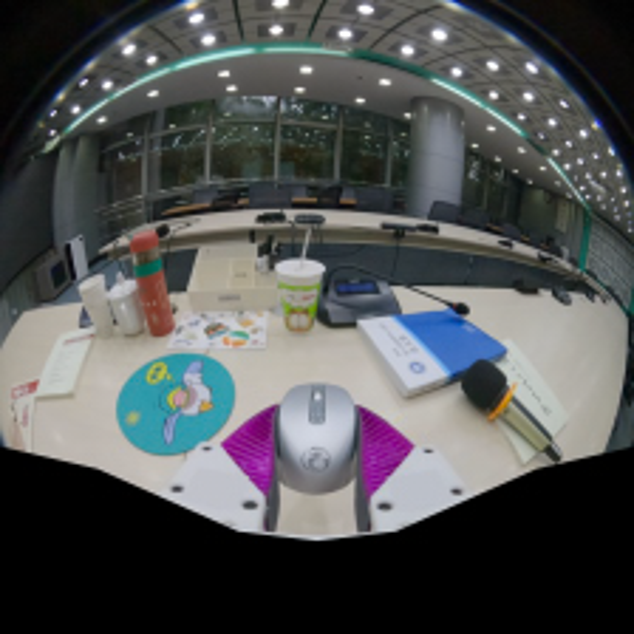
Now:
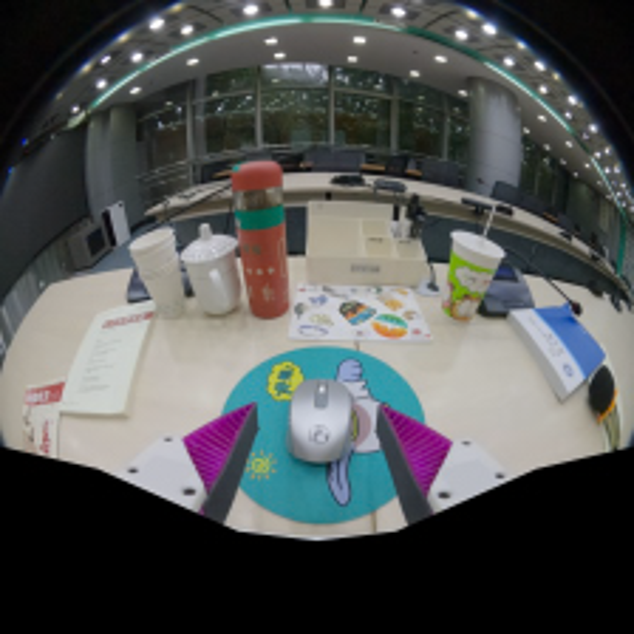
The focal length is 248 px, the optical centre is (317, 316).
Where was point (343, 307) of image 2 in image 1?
[208, 327]
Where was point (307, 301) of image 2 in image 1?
[186, 324]
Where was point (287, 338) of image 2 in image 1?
[165, 348]
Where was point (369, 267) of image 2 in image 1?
[232, 296]
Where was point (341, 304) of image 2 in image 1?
[207, 325]
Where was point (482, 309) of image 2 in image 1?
[326, 321]
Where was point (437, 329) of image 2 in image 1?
[274, 339]
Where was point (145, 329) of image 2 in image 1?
[88, 345]
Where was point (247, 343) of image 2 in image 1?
[143, 352]
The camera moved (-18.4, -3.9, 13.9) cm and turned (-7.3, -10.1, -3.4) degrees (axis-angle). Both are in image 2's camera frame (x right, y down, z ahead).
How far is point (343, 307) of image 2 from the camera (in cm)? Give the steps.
Match in image 1: (208, 327)
Lens distortion: too large to triangulate
Estimated depth: about 39.8 cm
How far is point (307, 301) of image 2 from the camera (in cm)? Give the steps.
Match in image 1: (186, 324)
Lens distortion: too large to triangulate
Estimated depth: about 41.2 cm
